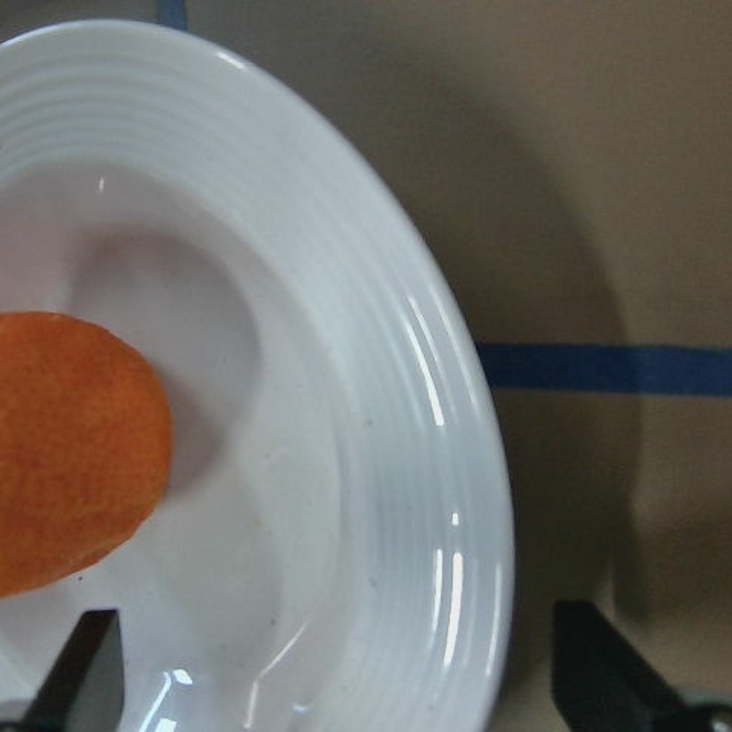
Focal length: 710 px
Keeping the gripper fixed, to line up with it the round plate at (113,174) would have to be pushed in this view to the right.
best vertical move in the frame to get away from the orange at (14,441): down
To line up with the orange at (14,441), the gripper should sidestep left.
